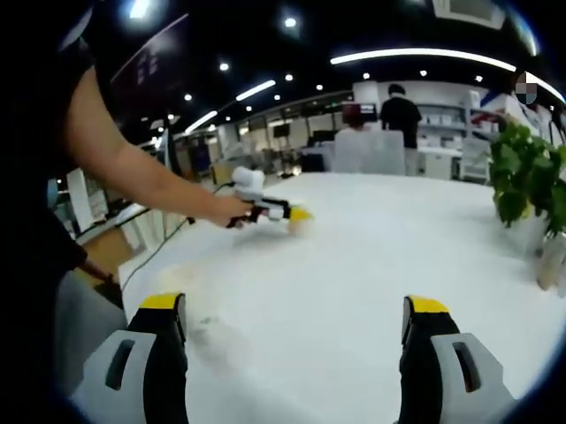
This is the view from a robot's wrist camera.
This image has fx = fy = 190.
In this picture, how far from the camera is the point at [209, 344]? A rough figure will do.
About 8in from the camera.

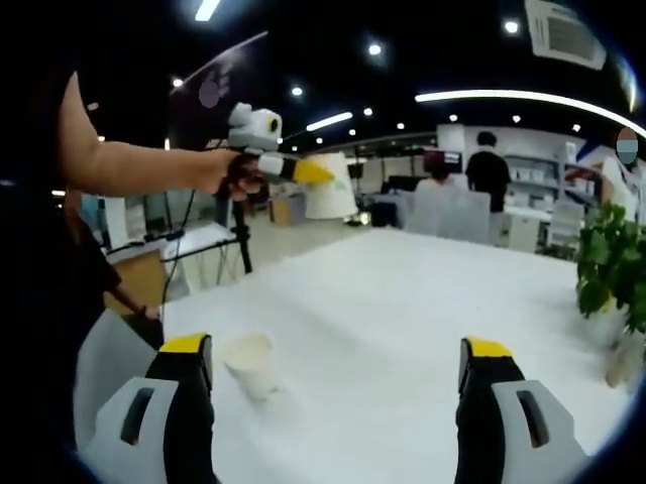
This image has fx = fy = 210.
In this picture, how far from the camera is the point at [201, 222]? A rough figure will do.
About 213in from the camera.

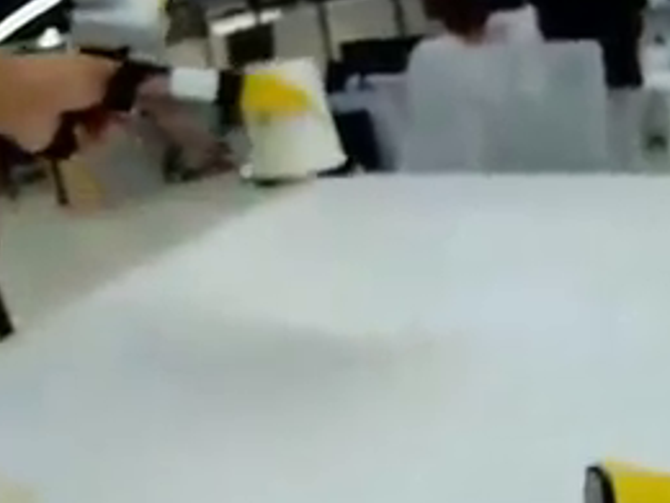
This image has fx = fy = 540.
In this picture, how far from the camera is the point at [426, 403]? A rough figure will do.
About 17in from the camera.

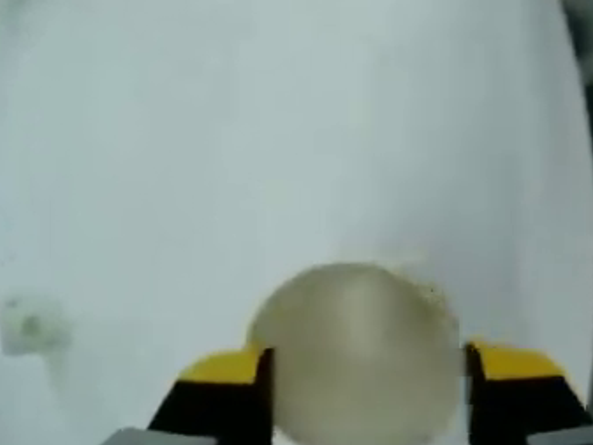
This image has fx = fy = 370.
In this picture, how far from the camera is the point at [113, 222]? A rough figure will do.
About 12in from the camera.

